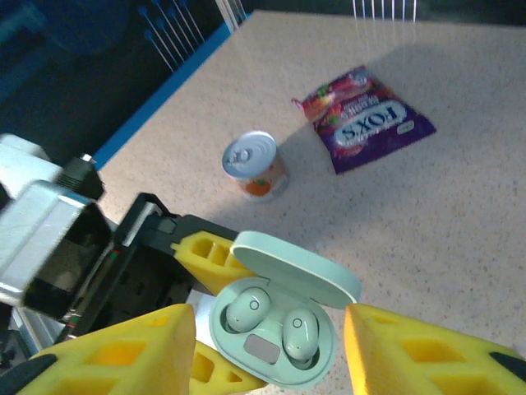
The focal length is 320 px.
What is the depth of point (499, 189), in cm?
34.1
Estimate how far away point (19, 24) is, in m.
0.511
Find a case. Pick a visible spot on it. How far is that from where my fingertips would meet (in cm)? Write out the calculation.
Where the fingertips would meet: at (268, 320), depth ~ 9.3 cm
Case: at (265, 352), depth ~ 13.5 cm
Ahead = object depth - fingertip depth = 13.5 - 9.3 = 4.2 cm
Right of the fingertips ~ -0.1 cm
Down from the fingertips ~ 3.0 cm
Distance = sqrt(ahead**2 + right**2 + down**2) = sqrt(4.2**2 + (-0.1)**2 + 3.0**2) = 5.2 cm
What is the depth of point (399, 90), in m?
0.462
